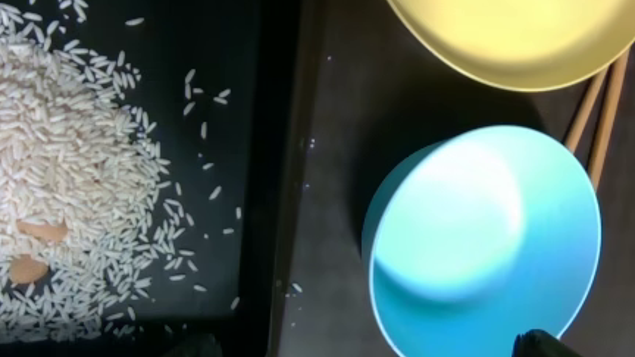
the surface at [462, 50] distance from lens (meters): 0.234
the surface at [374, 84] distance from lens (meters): 0.229
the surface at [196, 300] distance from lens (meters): 0.227
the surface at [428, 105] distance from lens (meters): 0.238
